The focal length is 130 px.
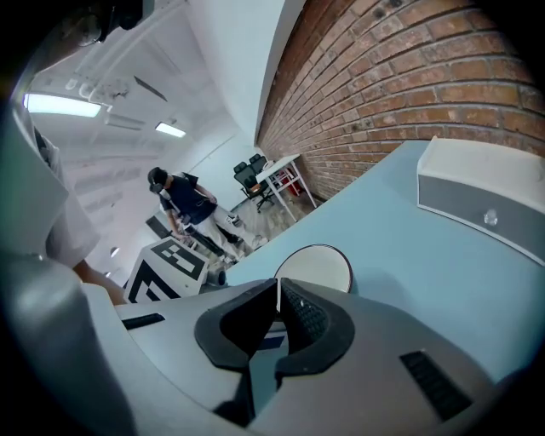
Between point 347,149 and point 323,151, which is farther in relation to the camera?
point 323,151

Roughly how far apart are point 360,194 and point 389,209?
0.300 ft

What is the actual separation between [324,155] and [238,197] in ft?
11.406

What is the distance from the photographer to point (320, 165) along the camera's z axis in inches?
44.24

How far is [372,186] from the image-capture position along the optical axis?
0.275m

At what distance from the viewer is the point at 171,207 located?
110.2 centimetres

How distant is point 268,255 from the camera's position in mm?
319

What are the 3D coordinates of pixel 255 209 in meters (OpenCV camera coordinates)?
(-0.581, -0.189, 3.155)

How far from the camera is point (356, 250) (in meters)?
0.190

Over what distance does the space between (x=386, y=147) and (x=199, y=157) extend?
4394mm

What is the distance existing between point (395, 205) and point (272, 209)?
2.342 metres

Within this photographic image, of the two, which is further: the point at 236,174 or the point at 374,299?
the point at 236,174

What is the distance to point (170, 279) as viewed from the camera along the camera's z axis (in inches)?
3.00

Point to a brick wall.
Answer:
(426, 77)

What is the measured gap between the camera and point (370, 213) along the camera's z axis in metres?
0.224

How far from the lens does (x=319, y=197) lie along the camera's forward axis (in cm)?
171.0

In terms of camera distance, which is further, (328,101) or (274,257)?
(328,101)

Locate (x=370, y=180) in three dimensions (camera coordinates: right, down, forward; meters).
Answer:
(0.247, -0.096, 0.295)
